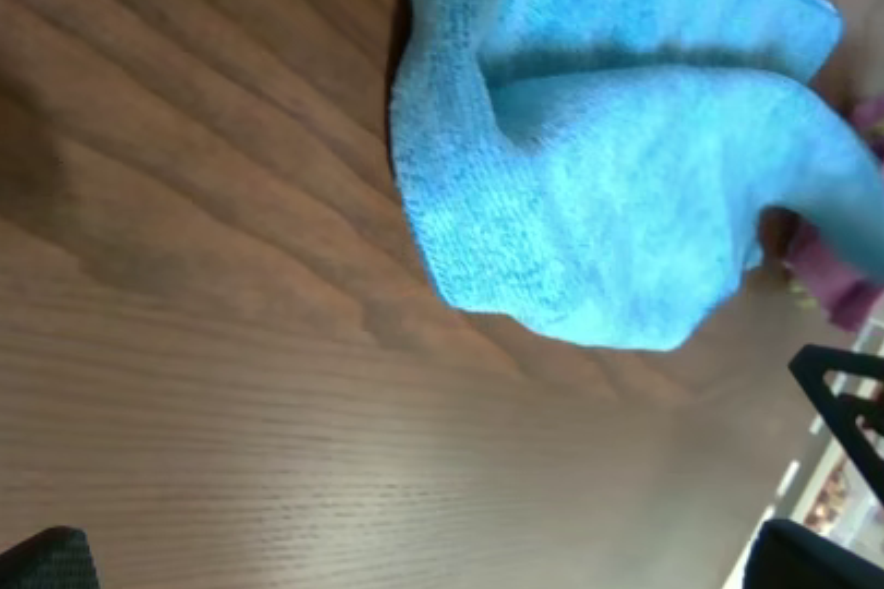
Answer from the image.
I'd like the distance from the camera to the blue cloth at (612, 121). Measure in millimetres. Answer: 219 millimeters
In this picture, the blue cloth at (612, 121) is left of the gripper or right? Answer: right
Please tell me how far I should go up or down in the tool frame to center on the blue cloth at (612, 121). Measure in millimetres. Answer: 27 millimeters up
